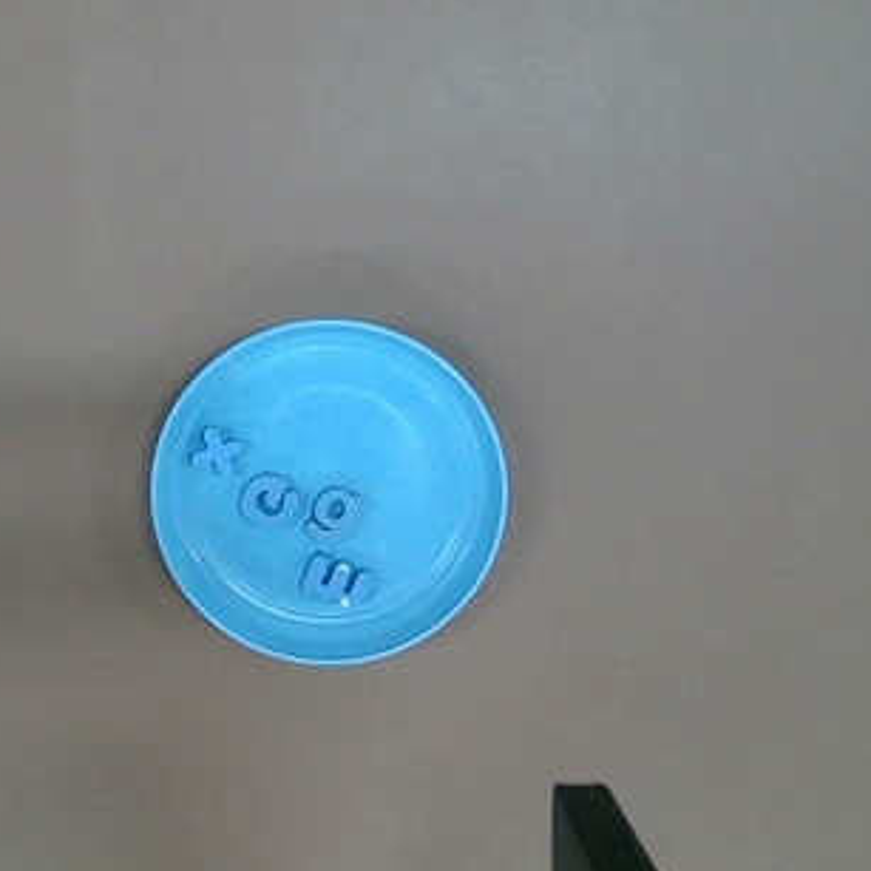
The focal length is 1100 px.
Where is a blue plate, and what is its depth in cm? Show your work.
Pixel: (330, 475)
Endpoints: (151, 493), (506, 493)
Span in the image = 506 - 151 = 355 px
Physical span ~ 19.8 cm
Depth = focal length * physical span / span in the image = 1100 * 19.8 / 355 = 61.4 cm
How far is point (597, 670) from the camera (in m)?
0.65
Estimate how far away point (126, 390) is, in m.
0.63
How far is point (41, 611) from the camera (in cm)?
65.0
